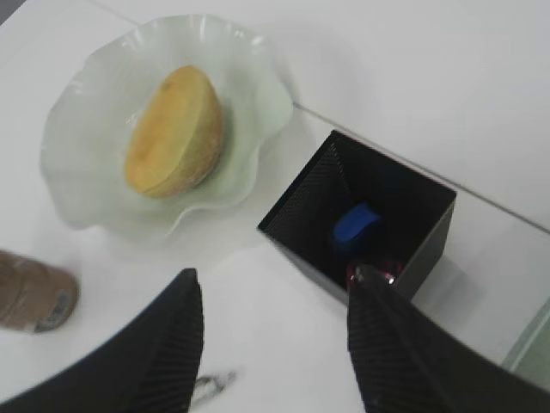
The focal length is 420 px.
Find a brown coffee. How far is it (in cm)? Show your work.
Position in the image: (33, 296)
Opposite edges: (39, 261), (39, 332)
Apparent size = 332 - 261 = 71 px
True size ≈ 5.6 cm
Depth = focal length × true size / apparent size = 420 × 5.6 / 71 = 33.1 cm
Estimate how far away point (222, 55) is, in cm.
39.5
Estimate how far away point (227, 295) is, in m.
0.322
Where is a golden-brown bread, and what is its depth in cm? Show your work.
Position in the image: (176, 132)
Opposite edges: (145, 196), (211, 85)
Apparent size = √((211 - 145)² + (196 - 85)²) = 129 px
True size ≈ 10.9 cm
Depth = focal length × true size / apparent size = 420 × 10.9 / 129 = 35.5 cm
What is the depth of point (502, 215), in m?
0.291
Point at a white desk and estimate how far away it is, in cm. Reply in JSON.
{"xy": [446, 94], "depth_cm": 34.5}
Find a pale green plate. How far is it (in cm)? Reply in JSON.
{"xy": [94, 186], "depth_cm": 36.9}
